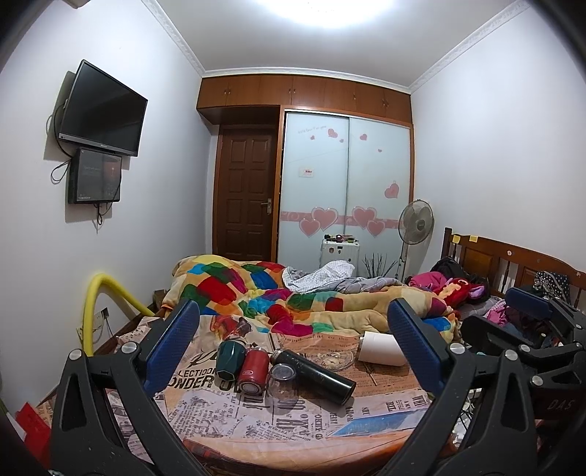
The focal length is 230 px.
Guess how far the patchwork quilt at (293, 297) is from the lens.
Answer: 1066 millimeters
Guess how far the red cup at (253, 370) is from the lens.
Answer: 419 millimeters
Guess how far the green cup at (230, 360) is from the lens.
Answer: 446 millimeters
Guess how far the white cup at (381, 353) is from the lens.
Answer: 476 millimeters
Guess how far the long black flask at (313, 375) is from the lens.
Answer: 408 millimeters
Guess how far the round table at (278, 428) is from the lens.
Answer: 312 millimeters
